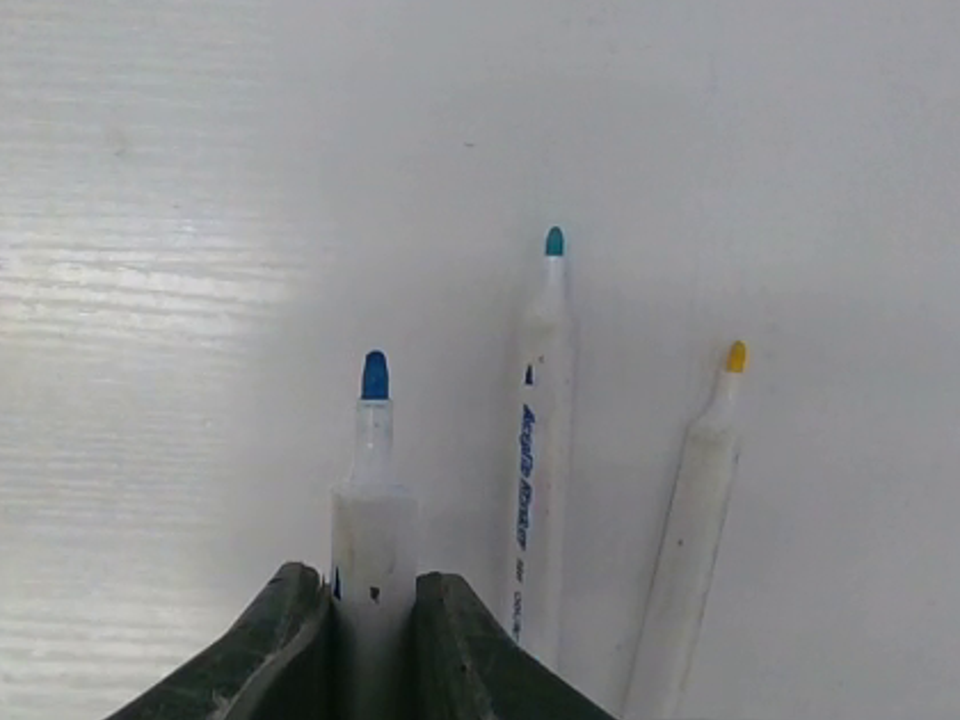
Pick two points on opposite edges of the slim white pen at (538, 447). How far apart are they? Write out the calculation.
True span ≈ 1.4 cm
Edges: (510, 446), (569, 449)
Span in the image = sqrt((569 - 510)^2 + (449 - 446)^2) = 59 px
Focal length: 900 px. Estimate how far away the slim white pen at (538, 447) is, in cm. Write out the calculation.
Distance = focal length * true span / span in the image = 900 * 1.4 / 59 = 21.4 cm
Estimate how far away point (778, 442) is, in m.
0.22
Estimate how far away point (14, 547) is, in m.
0.20
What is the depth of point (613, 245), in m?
0.21
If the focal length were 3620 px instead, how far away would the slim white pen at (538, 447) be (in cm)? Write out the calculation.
Distance = focal length * true span / span in the image = 3620 * 1.4 / 59 = 85.9 cm
